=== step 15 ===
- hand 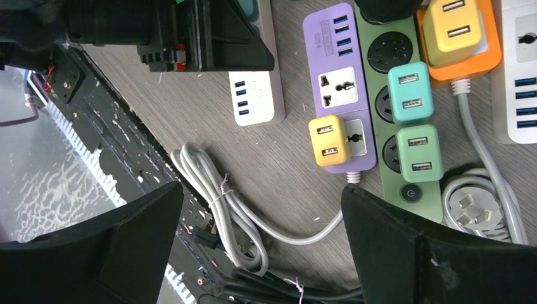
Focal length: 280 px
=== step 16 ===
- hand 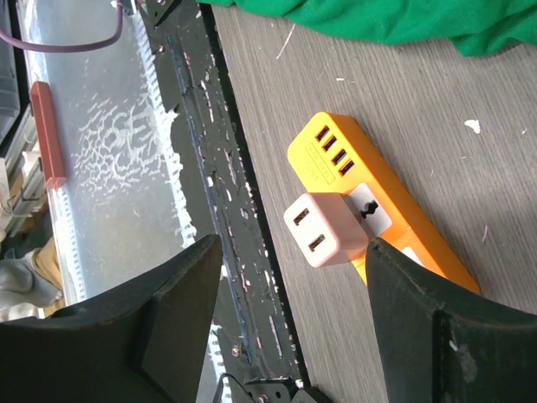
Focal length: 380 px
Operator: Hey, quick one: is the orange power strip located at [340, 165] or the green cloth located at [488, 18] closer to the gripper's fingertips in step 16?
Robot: orange power strip
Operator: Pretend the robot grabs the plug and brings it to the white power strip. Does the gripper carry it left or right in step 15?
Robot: right
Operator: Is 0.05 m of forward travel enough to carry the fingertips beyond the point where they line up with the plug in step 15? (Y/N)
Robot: N
